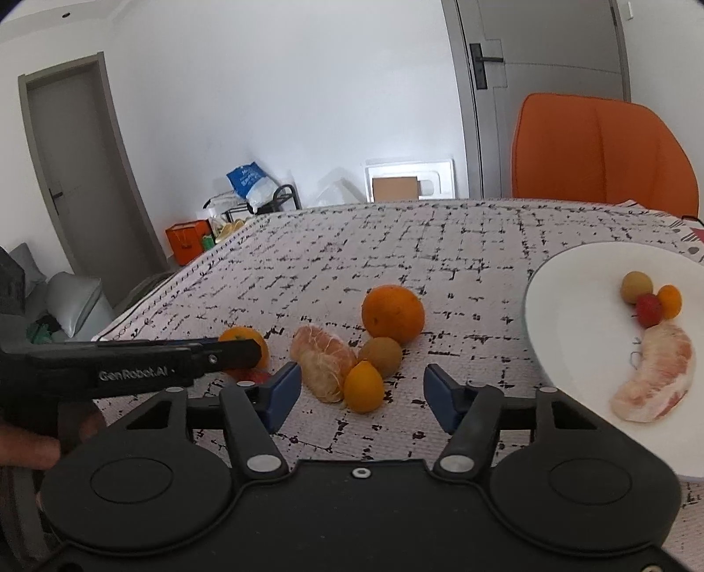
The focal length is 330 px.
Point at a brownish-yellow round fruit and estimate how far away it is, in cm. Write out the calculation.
Position in the image: (382, 352)
Edge pixels: (367, 341), (398, 367)
Size in the image = sqrt((398 - 367)^2 + (367 - 341)^2) = 40 px
Physical size ≈ 2.5 cm
Depth = focal length * physical size / size in the image = 330 * 2.5 / 40 = 20.6 cm
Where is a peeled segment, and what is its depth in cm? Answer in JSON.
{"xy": [326, 360], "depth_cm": 20.2}
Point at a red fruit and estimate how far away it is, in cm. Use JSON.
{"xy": [643, 314], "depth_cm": 16.6}
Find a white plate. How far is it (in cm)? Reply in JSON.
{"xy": [580, 326], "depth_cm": 18.5}
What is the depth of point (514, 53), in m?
1.098
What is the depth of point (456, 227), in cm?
36.0
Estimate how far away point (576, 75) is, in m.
1.034
